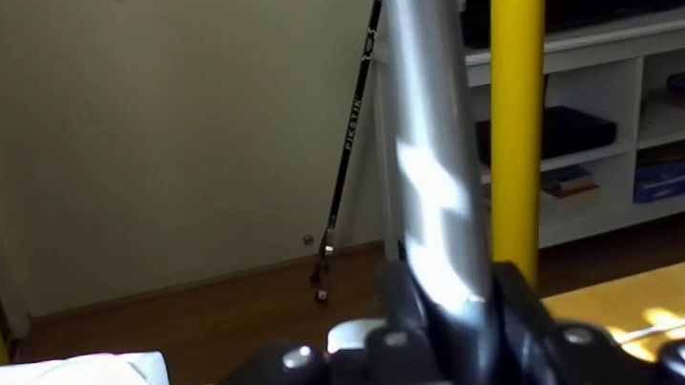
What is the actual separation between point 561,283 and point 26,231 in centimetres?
139.8

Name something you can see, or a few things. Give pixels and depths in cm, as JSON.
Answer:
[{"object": "smooth grey metallic-looking rod", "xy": [432, 113], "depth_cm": 15.0}]

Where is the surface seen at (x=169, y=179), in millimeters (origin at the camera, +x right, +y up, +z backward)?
(-462, 35, -1859)

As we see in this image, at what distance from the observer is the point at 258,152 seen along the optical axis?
6.217ft

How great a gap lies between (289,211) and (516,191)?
114.8 cm

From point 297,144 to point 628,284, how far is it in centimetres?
159.7

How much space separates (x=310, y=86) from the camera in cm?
185.8

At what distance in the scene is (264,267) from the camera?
2038 millimetres

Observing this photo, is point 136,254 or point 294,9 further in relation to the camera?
point 136,254

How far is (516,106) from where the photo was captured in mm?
863

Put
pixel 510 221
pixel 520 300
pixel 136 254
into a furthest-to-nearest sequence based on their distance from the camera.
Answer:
pixel 136 254, pixel 510 221, pixel 520 300

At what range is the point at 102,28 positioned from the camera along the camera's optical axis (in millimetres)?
1666

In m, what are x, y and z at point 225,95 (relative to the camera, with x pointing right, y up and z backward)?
(-0.304, 0.250, -1.808)

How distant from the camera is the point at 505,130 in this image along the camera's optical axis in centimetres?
88.1

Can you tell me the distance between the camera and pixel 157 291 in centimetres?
197.1

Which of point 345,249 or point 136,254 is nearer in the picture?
point 136,254

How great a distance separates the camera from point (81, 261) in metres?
1.89

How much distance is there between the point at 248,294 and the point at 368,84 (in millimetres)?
667
